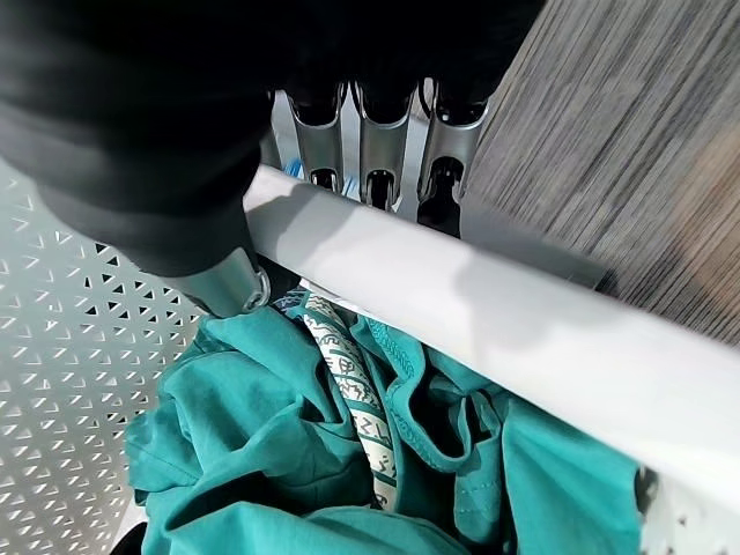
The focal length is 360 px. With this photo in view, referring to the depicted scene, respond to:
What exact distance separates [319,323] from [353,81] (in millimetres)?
81

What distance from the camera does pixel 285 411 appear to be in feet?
0.410

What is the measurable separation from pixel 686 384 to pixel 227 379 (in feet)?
0.453

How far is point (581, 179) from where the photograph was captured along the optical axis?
0.749 meters

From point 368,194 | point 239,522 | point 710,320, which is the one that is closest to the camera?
point 239,522

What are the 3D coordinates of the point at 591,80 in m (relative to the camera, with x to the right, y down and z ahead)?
(0.497, -0.445, 0.756)

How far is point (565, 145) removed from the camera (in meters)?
0.786

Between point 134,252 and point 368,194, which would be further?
point 368,194

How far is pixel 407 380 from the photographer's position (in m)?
0.118

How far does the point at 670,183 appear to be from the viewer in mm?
621

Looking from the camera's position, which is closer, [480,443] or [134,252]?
[134,252]

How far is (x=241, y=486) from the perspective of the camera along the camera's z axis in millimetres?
116

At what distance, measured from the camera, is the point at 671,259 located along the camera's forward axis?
0.606 metres

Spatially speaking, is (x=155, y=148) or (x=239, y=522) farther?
(x=239, y=522)

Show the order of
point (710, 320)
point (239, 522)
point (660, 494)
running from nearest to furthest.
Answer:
point (660, 494)
point (239, 522)
point (710, 320)

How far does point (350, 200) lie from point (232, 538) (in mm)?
98

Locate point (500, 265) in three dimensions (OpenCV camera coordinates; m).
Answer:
(0.031, -0.006, 0.078)

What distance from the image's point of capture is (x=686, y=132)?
60.7 cm

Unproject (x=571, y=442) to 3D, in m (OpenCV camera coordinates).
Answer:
(0.052, 0.035, 0.087)

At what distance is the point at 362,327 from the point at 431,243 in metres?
0.056

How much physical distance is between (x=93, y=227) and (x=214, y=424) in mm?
101

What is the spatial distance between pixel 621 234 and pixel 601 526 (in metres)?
0.749

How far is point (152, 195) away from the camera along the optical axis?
2.02 inches
